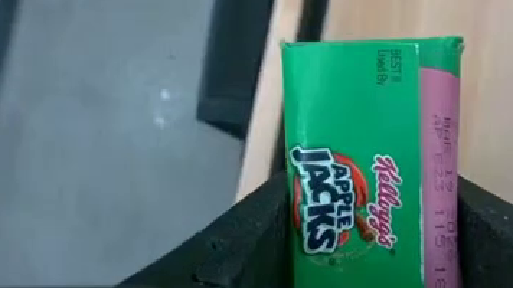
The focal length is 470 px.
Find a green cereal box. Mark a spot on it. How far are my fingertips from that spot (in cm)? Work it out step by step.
Where the fingertips would meet: pixel (367, 192), depth ~ 11.0 cm
Green cereal box: pixel (372, 91), depth ~ 8.5 cm
Forward = object depth - fingertip depth = 8.5 - 11.0 = -2.5 cm
Right of the fingertips ~ -0.1 cm
Down from the fingertips ~ -2.3 cm
Straight-line distance = sqrt(forward**2 + right**2 + down**2) = sqrt((-2.5)**2 + (-0.1)**2 + (-2.3)**2) = 3.4 cm
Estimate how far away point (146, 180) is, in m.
1.16
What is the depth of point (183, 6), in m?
1.21
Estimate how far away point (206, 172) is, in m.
1.15
